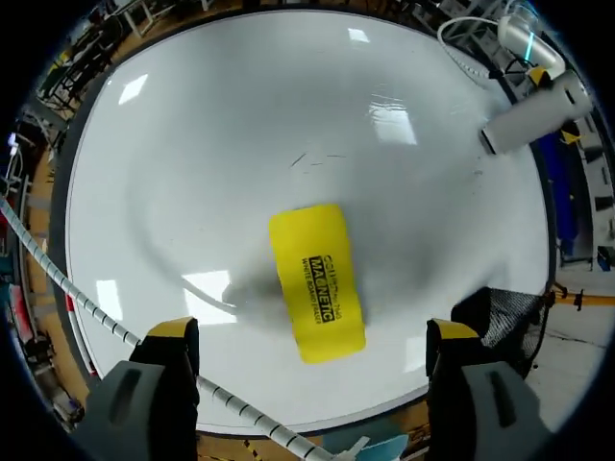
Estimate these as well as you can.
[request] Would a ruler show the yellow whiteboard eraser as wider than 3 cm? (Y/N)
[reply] Y
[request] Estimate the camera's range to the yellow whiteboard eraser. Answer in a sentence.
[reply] The distance between the camera and the yellow whiteboard eraser comes out to 12.8 cm.
